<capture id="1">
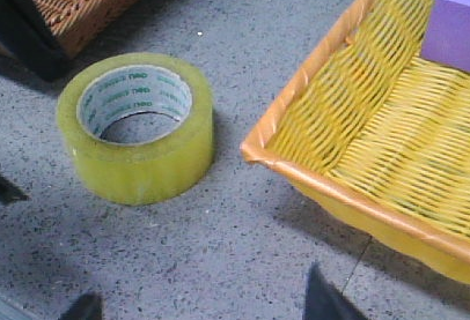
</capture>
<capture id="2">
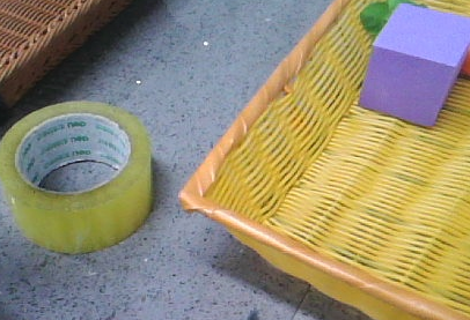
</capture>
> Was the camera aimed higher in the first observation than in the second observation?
no
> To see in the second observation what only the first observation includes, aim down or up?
down
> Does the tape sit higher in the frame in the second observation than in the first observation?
no
